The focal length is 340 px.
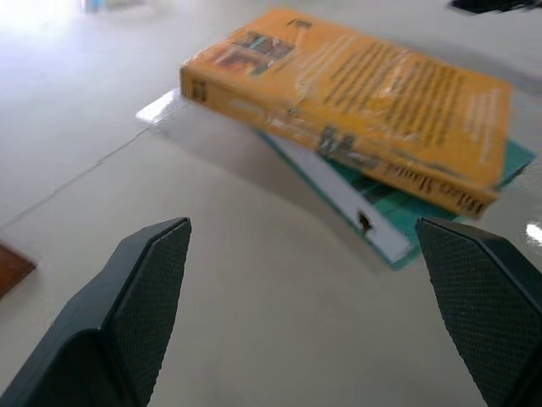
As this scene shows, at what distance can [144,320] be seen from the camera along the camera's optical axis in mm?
67

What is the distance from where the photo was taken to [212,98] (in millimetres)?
229

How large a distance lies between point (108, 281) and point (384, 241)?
0.616 ft

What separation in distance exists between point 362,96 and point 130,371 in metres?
0.22

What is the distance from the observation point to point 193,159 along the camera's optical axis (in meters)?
0.27

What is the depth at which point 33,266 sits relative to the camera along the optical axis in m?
0.20

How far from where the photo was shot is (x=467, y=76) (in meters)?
0.26

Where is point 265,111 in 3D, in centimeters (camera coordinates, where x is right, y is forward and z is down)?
(-0.4, 21.6, -6.0)

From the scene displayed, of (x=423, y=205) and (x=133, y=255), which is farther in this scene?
(x=423, y=205)

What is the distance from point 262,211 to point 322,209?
44 millimetres

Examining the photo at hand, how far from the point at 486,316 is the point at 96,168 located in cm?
26.5

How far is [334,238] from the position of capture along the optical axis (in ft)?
0.75

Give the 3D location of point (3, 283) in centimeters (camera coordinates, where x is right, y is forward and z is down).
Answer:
(-15.2, 18.8, 4.5)

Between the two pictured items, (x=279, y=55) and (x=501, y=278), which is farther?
(x=279, y=55)

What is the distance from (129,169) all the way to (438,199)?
219 mm

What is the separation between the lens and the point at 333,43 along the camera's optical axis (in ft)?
0.88

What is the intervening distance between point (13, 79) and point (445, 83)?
0.39 m

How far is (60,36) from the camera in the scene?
1.223 ft

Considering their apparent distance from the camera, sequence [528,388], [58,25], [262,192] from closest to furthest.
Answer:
[528,388] → [262,192] → [58,25]

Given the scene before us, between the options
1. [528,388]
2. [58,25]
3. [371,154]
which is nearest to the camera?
[528,388]

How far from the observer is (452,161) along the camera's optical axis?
0.20 m

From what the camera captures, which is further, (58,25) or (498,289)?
(58,25)

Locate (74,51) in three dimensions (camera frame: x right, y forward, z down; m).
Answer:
(-0.212, 0.356, -0.166)
